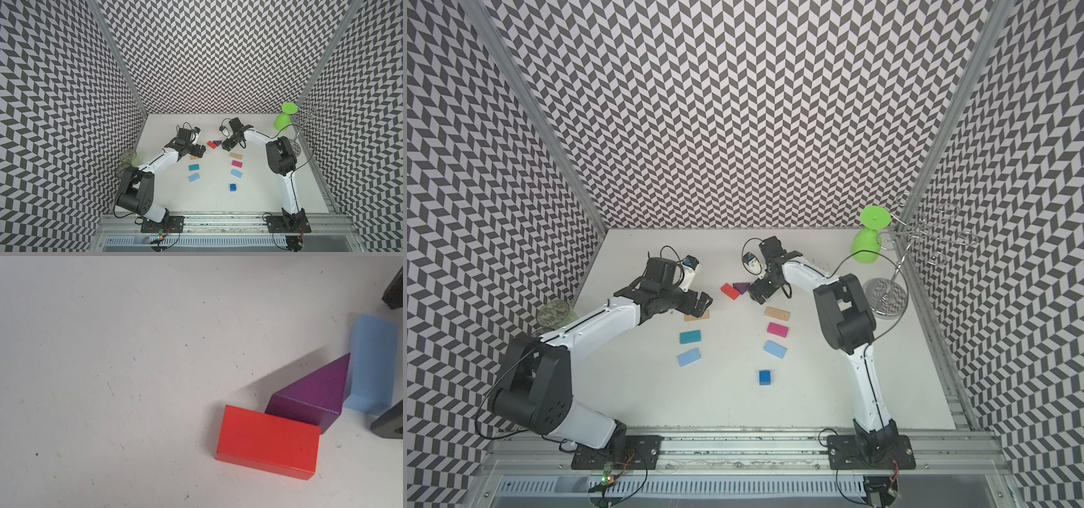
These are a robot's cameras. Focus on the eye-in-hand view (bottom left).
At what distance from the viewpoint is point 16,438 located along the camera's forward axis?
0.665ft

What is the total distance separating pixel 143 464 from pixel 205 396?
5.8 cm

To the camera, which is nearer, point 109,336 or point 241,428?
point 241,428

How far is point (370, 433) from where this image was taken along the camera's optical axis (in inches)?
8.71

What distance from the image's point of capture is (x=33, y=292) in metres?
0.254

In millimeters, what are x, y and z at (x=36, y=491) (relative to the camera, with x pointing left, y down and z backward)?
(96, 60, -188)

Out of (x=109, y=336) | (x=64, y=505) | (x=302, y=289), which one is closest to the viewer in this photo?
(x=64, y=505)

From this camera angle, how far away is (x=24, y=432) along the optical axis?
0.205 metres

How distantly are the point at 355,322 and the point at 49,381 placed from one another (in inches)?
8.10

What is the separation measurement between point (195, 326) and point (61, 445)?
0.117m

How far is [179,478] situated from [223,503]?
3.0 cm

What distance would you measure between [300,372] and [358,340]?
40 millimetres

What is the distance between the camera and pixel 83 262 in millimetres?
268

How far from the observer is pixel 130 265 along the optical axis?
0.270 metres

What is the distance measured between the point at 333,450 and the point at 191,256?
0.166m

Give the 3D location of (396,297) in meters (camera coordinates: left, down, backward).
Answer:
(-0.139, -0.053, -0.262)

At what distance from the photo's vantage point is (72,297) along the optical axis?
25.4cm

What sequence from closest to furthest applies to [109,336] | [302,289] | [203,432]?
[203,432] < [109,336] < [302,289]

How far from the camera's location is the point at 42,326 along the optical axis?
24.1 cm

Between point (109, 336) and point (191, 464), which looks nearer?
point (191, 464)

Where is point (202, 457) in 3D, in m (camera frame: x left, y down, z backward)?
(-0.001, 0.044, -0.205)

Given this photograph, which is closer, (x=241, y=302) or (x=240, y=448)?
(x=240, y=448)

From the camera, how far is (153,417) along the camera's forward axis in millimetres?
215
